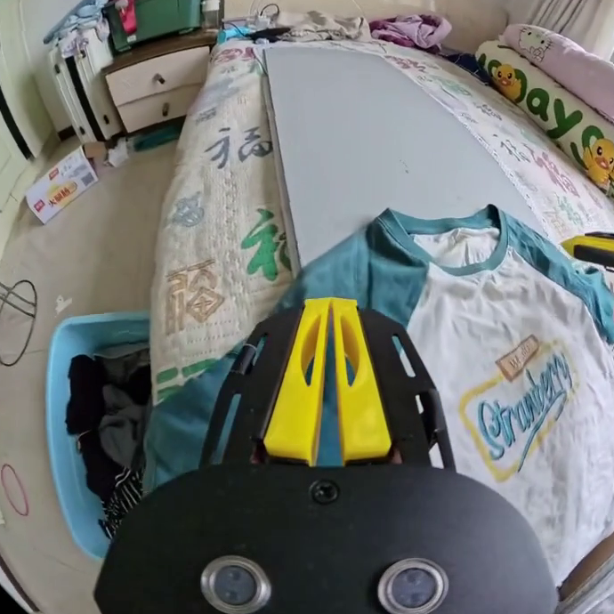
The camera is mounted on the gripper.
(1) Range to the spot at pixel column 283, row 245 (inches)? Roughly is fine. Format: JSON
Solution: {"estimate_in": 12}
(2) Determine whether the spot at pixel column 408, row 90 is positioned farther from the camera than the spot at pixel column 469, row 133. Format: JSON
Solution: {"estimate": true}
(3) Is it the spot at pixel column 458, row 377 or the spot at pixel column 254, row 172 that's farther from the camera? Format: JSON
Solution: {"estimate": "spot at pixel column 254, row 172"}
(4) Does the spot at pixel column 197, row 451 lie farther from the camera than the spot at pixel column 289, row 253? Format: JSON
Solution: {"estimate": false}
